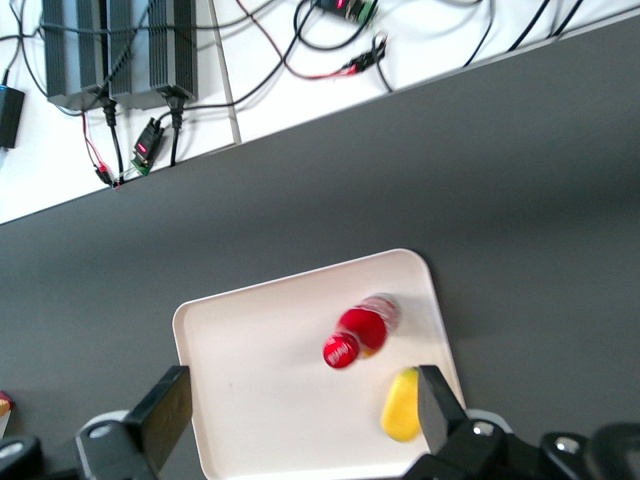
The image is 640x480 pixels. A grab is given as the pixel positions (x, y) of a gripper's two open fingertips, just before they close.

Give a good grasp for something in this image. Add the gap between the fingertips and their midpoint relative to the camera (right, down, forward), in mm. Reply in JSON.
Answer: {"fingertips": [[325, 318], [384, 359]], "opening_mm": 68, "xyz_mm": [29, 94, 372]}

